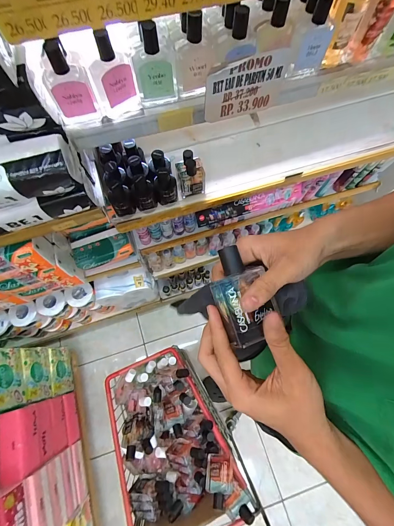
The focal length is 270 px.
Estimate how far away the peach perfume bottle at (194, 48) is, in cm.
39.5
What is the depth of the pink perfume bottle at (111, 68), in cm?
38.4
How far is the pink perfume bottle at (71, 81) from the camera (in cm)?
36.9
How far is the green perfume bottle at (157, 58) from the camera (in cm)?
38.6
